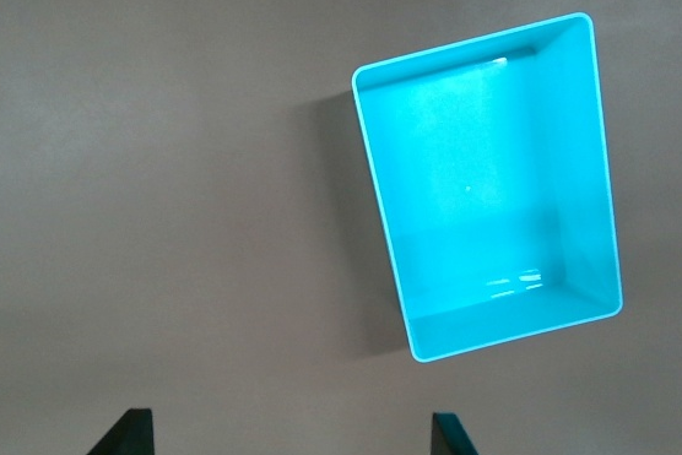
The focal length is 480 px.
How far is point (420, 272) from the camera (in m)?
0.61
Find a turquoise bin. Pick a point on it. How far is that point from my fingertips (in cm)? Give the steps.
Where the fingertips would meet: pixel (296, 422), depth ≈ 16.4 cm
Turquoise bin: pixel (485, 136), depth ≈ 57.6 cm
Forward = object depth - fingertip depth = 57.6 - 16.4 = 41.2 cm
Right of the fingertips ≈ 20.2 cm
Down from the fingertips ≈ -19.7 cm
Straight-line distance = √(forward² + right² + down²) = √(41.2² + 20.2² + (-19.7)²) = 49.9 cm
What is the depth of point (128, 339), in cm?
61.7
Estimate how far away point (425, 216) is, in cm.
59.4
